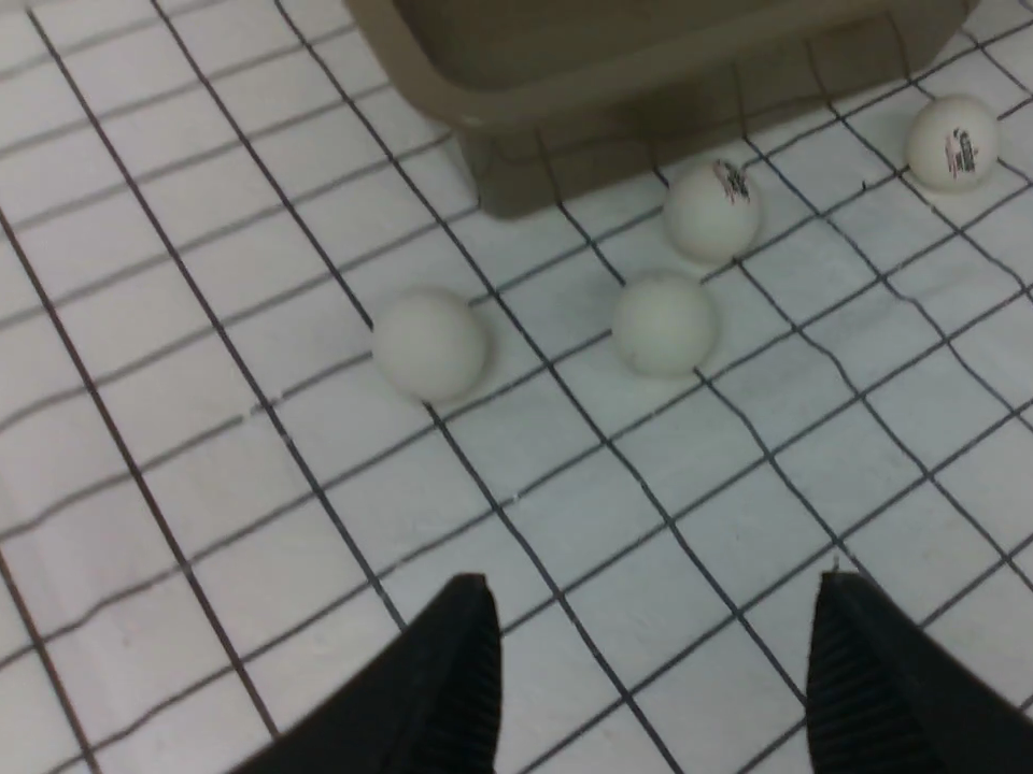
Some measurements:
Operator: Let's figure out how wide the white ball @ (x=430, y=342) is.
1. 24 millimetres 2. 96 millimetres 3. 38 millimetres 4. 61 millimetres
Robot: 3
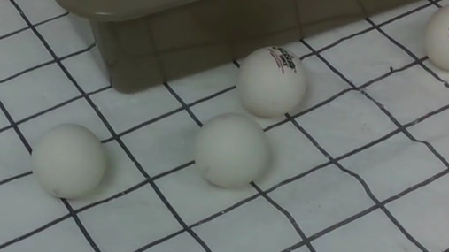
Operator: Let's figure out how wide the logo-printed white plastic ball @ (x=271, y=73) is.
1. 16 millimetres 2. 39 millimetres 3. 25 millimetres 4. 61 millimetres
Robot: 2
